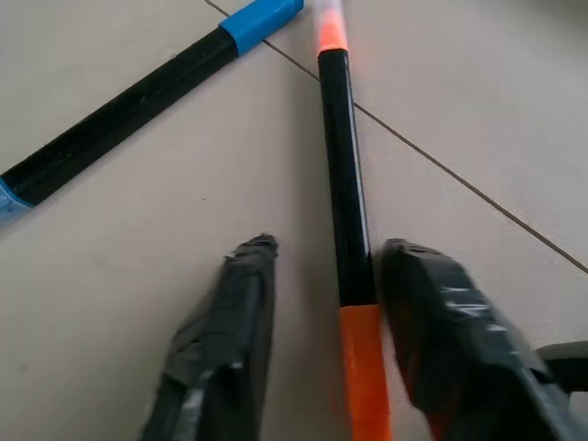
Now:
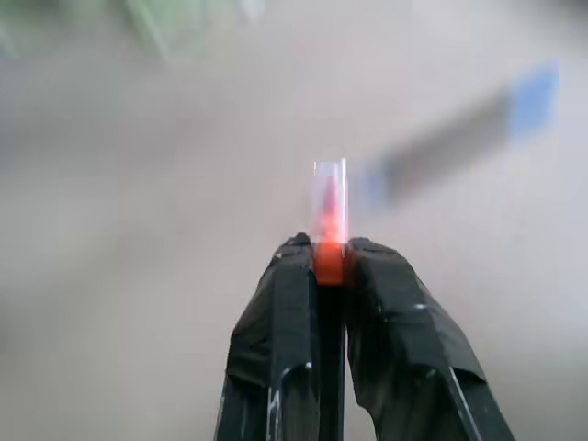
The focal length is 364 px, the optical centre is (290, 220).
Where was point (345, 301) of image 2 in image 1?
on the gripper
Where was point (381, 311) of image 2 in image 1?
on the gripper
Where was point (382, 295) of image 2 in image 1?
on the gripper
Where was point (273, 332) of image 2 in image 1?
on the gripper
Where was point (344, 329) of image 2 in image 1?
on the gripper
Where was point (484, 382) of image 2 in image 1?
on the gripper
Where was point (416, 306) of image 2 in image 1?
on the gripper
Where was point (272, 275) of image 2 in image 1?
on the gripper
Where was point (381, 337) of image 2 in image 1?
on the gripper
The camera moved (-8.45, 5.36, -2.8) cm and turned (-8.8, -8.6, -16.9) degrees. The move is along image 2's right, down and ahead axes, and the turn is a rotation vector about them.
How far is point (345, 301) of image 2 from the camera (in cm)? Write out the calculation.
In image 1: it moves with the camera, so can't triangulate
Estimated depth ≈ 8.5 cm
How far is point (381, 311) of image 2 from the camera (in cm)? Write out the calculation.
In image 1: it moves with the camera, so can't triangulate
Estimated depth ≈ 6.3 cm
